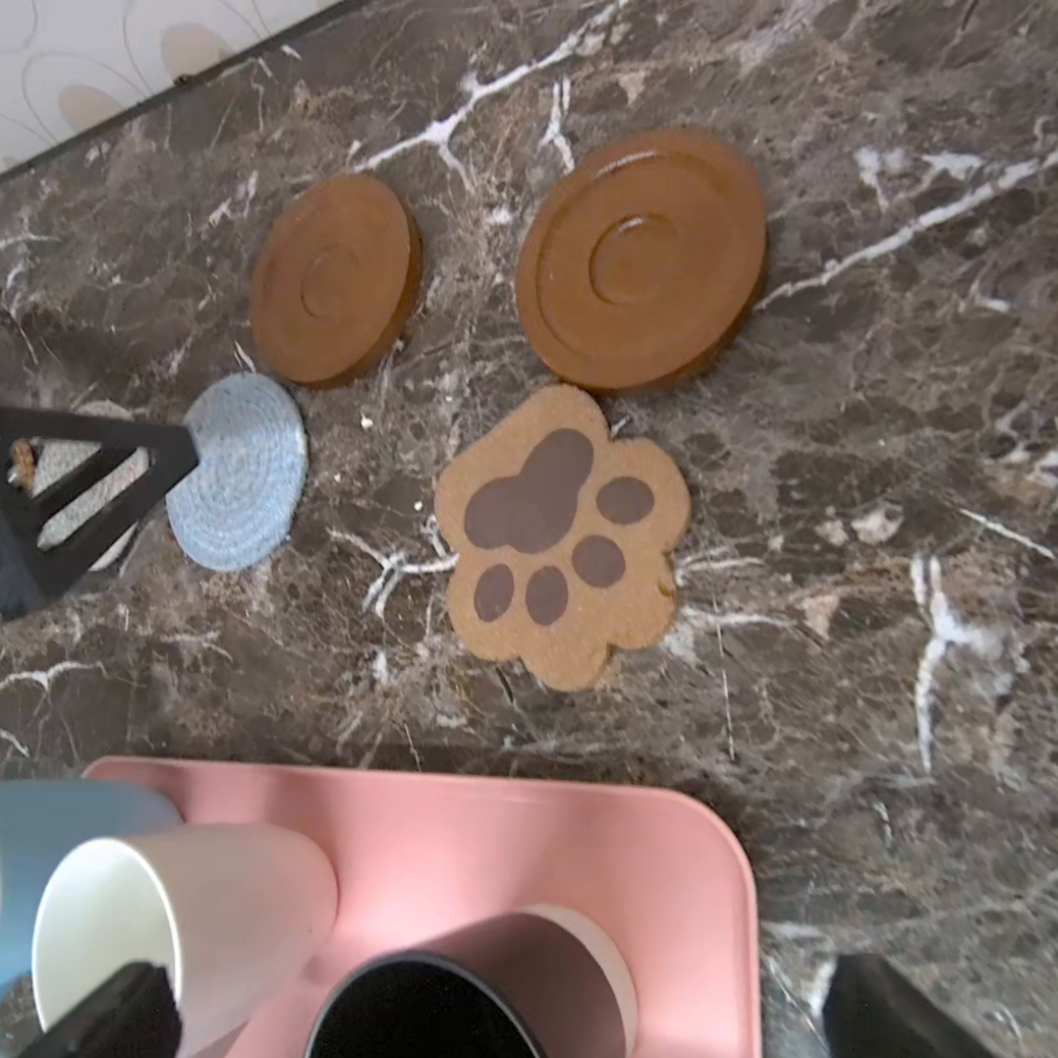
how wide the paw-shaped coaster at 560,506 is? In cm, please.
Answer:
11.6
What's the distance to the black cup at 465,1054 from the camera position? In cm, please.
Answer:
26.7
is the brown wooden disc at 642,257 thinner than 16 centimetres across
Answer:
Yes.
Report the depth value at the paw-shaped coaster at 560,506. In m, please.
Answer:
0.300
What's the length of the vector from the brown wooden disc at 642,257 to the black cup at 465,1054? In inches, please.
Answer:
12.4
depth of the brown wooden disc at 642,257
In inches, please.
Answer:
11.8
